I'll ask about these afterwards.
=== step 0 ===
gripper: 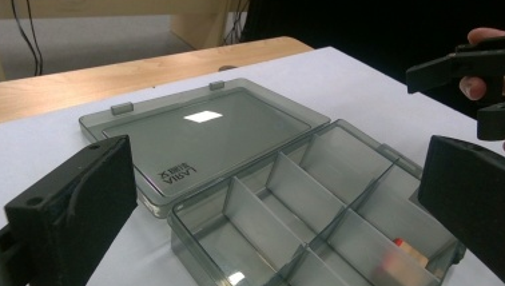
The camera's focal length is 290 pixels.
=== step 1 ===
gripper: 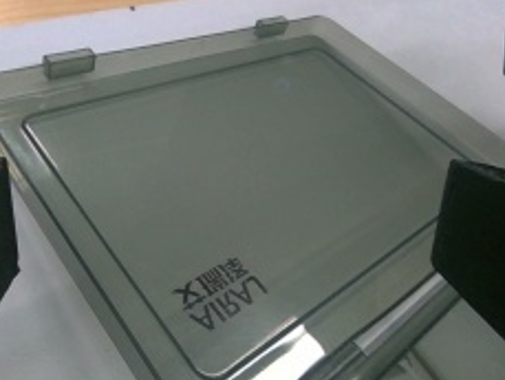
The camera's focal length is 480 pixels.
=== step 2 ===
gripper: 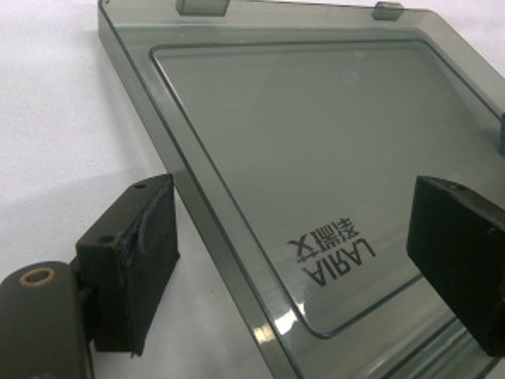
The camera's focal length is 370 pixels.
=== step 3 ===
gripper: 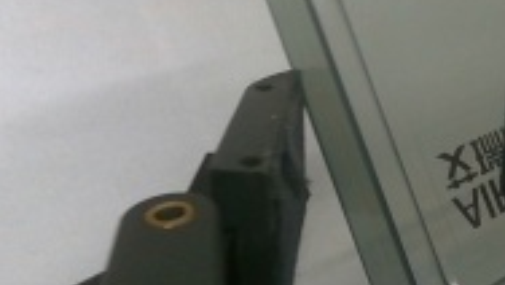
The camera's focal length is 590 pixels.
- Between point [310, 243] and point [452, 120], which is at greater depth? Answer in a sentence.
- Point [452, 120] is the more distant one.
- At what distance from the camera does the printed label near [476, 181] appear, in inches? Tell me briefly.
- 5.4 inches from the camera.
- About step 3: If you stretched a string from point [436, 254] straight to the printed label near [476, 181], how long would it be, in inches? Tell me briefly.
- ~1.1 inches
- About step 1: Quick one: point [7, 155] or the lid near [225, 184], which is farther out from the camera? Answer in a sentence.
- The more distant is the lid near [225, 184].
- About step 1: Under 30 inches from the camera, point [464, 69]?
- yes
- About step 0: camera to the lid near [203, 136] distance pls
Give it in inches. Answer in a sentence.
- The camera is 11.1 inches from the lid near [203, 136].
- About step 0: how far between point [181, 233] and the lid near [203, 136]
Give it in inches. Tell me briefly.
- Best guess: 5.3 inches.
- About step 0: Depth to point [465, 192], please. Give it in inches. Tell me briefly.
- 3.1 inches or so.
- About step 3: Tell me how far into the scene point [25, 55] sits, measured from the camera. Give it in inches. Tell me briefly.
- Maybe 5.0 inches.
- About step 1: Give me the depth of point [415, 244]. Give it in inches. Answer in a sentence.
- Point [415, 244] sits about 8.1 inches away.
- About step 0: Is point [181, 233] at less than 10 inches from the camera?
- yes
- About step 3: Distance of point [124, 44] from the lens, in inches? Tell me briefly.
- Around 5.3 inches.
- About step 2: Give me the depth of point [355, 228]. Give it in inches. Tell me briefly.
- Approximately 5.1 inches.
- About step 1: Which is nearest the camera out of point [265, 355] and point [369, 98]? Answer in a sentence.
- That's point [265, 355].
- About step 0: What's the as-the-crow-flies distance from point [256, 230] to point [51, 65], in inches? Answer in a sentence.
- They're about 68.9 inches apart.
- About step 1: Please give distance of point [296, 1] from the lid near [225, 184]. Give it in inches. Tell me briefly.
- Close to 6.5 inches.
